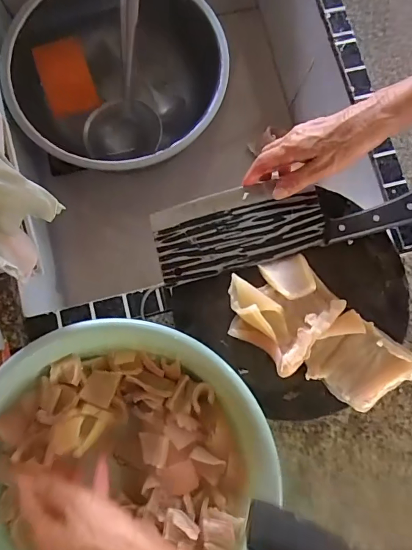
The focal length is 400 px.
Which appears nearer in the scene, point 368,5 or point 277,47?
point 277,47

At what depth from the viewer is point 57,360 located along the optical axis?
1.358 feet

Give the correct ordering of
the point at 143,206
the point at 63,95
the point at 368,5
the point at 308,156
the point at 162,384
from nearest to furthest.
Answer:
the point at 308,156 < the point at 162,384 < the point at 63,95 < the point at 143,206 < the point at 368,5

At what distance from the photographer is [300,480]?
1.526 feet

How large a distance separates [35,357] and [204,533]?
0.757ft

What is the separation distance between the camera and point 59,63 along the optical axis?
0.552 m

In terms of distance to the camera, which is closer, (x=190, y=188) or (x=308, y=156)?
(x=308, y=156)

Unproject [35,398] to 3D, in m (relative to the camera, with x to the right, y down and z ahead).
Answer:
(-0.175, 0.125, 0.416)

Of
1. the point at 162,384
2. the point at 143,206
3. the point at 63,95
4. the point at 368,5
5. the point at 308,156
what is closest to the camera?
the point at 308,156

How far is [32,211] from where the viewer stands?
1.158ft

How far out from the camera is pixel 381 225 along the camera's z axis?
0.452 meters

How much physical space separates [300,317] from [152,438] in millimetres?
199

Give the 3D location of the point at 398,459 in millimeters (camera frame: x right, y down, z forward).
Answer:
(215, 205, 476)

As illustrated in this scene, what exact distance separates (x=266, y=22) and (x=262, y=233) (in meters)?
0.475

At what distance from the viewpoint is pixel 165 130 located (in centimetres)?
66.6

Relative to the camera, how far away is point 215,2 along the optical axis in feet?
2.264

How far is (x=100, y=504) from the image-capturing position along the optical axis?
1.048 ft

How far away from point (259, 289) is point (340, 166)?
0.490ft

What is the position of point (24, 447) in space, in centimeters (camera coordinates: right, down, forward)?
(-17.6, 16.5, 39.5)

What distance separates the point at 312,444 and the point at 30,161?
0.573 m

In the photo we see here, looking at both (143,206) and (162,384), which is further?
(143,206)

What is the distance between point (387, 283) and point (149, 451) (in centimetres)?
31.1

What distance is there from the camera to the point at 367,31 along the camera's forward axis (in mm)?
1172
